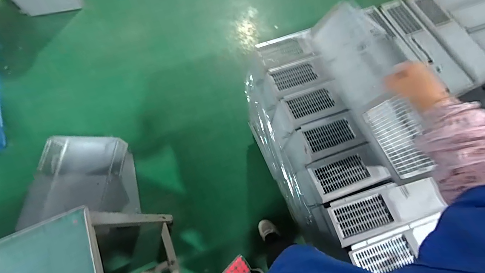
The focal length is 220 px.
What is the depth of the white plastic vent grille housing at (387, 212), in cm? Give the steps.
Edge pixels: (333, 227), (437, 187)
Physical size ≈ 30.2 cm
Size in the image = √((437 − 333)² + (227 − 187)²) = 111 px
Depth = focal length × physical size ÷ size in the image = 220 × 30.2 ÷ 111 = 59.9 cm
